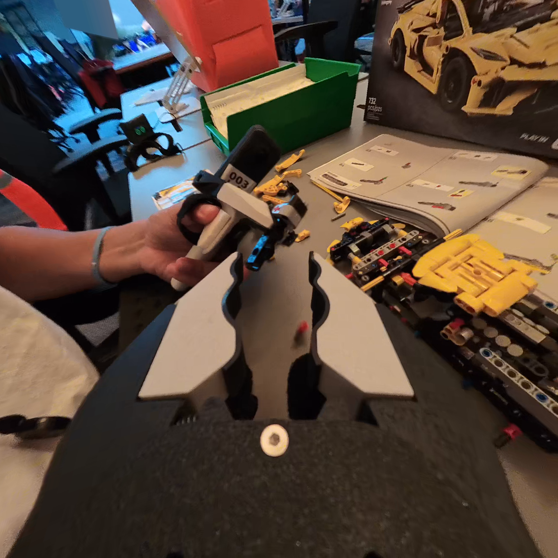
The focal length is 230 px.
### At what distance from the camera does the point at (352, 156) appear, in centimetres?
43 centimetres or so.

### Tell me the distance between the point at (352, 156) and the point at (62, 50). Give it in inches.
Roughly 150 inches.

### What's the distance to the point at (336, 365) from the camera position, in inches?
3 inches, roughly.

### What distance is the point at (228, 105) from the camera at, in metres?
It's roughly 0.55 metres from the lens.

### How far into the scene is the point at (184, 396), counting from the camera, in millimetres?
Close to 62 millimetres.

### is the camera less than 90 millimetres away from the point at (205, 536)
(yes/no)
yes

